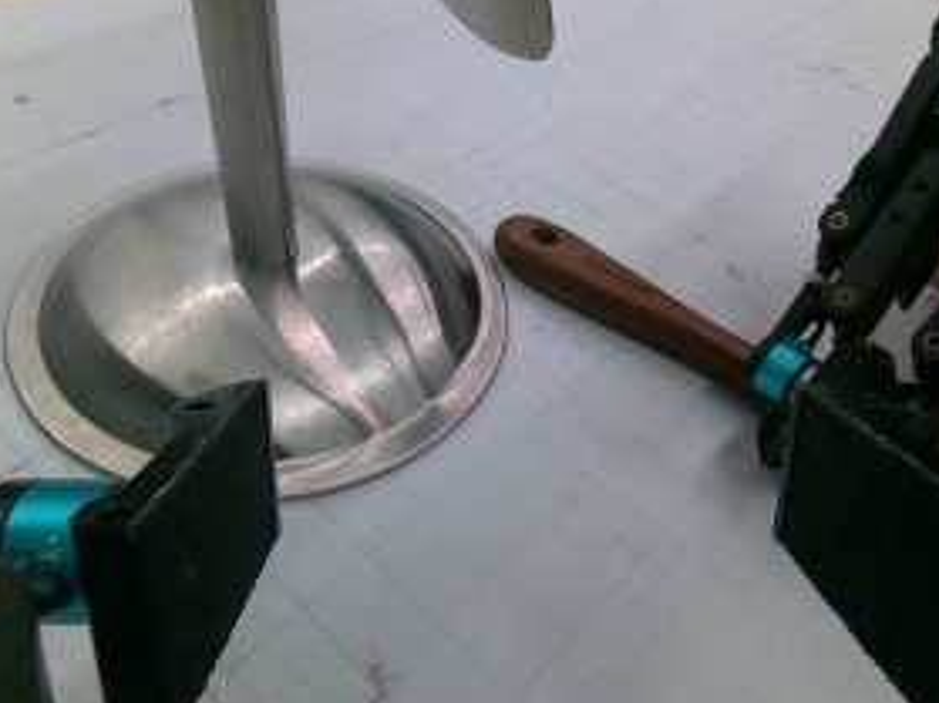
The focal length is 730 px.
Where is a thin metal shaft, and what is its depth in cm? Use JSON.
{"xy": [257, 146], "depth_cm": 18.3}
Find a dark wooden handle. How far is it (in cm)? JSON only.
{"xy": [550, 257], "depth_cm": 23.5}
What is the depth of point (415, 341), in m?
0.221
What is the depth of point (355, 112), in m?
0.306
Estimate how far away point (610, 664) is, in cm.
16.6
